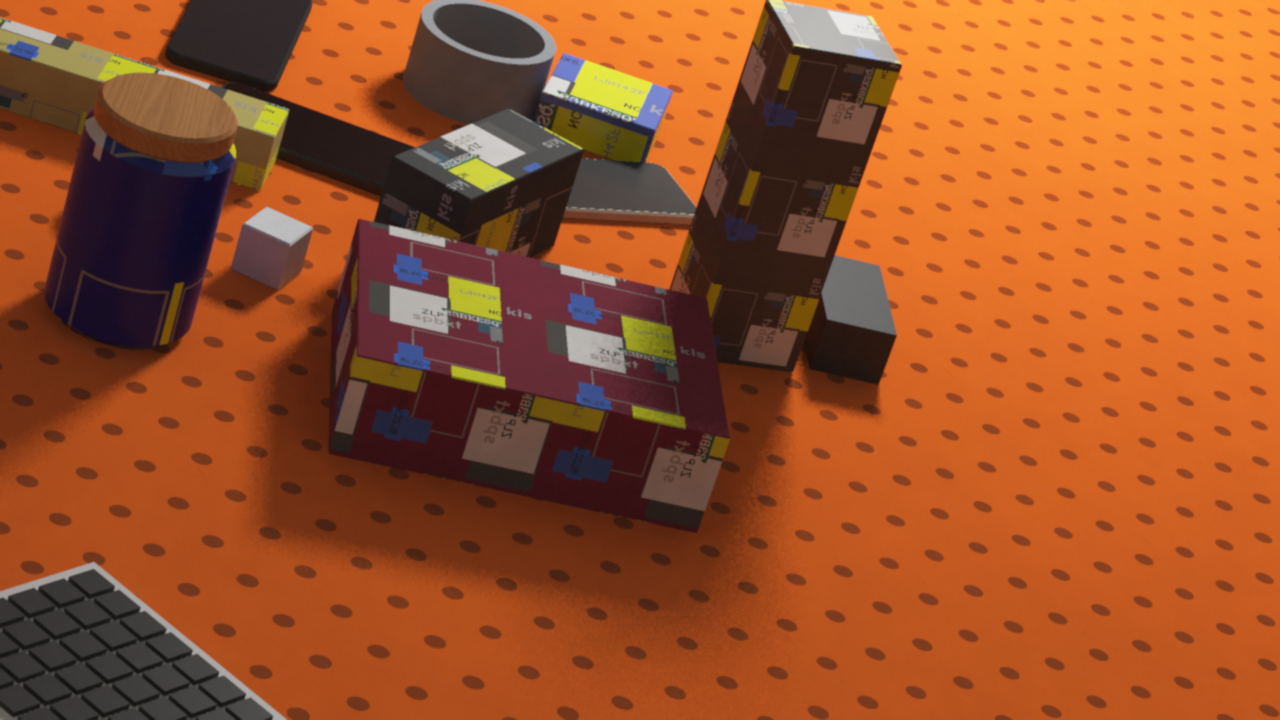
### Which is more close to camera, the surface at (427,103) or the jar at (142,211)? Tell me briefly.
the jar at (142,211)

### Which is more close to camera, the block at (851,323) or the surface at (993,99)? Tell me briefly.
the block at (851,323)

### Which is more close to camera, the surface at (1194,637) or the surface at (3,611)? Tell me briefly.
the surface at (3,611)

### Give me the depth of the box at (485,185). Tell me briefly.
Roughly 2.13 m.

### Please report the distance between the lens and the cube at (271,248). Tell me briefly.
2.09 m from the camera.

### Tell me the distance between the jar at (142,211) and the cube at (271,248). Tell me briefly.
Looks like 0.16 m.

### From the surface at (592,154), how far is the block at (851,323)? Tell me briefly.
0.27 m or so.

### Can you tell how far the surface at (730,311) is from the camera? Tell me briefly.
Depth: 2.16 m.

